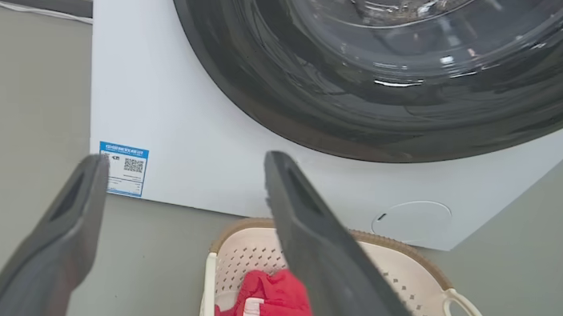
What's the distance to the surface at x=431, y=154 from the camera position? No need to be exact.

about 0.42 meters

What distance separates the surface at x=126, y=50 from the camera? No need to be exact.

about 0.35 meters

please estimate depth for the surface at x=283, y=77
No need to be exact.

about 0.37 meters

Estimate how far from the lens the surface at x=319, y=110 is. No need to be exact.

about 0.39 meters

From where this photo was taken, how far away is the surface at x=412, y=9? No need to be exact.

about 0.39 meters

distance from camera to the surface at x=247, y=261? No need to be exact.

about 0.45 meters

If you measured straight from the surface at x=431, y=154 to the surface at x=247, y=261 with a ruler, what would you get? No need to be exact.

about 0.22 meters

